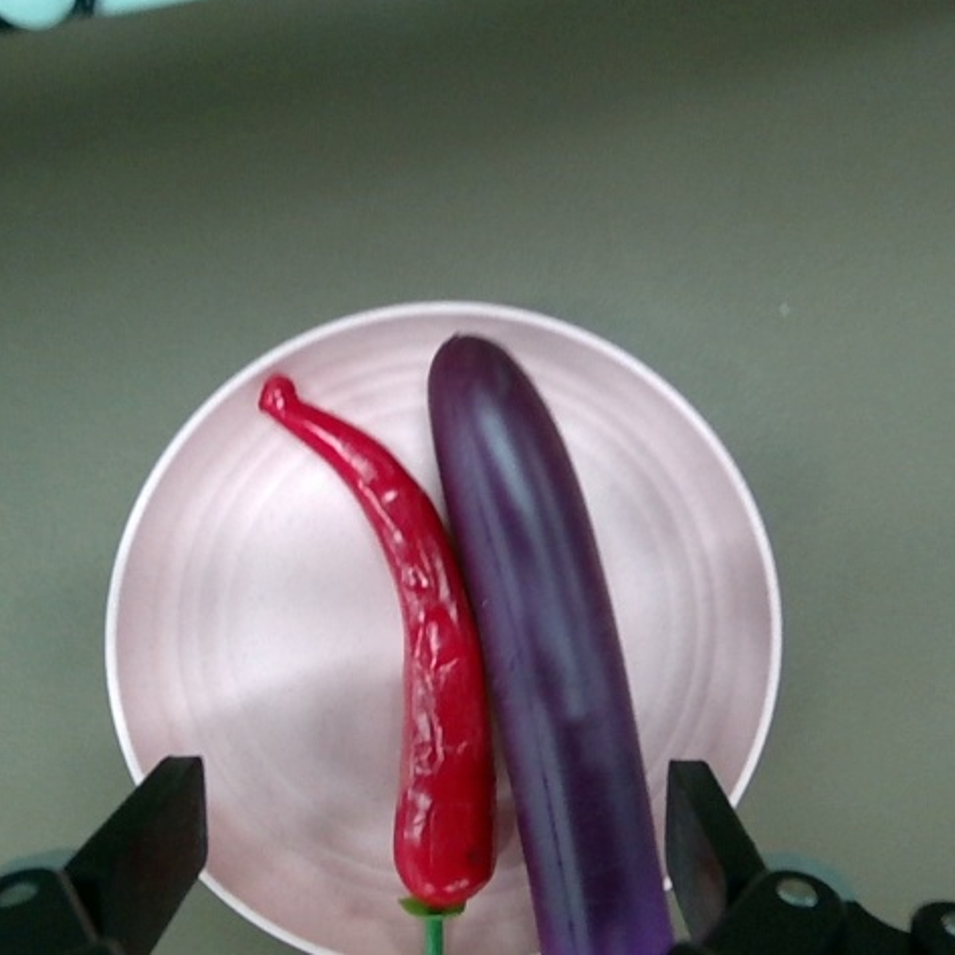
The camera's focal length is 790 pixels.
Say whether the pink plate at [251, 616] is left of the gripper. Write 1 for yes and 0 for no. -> 1
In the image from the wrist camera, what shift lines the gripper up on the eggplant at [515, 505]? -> Right by 1.7 centimeters, then up by 5.2 centimeters.
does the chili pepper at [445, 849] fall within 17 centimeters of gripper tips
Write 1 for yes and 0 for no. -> 1
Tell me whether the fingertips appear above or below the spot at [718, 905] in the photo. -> Above.
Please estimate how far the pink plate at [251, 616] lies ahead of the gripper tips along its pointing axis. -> 7.9 centimeters.
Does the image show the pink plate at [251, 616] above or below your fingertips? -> Above.
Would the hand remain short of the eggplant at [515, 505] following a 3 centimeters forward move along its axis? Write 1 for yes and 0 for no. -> 1
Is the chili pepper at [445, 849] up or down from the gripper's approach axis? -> Down.
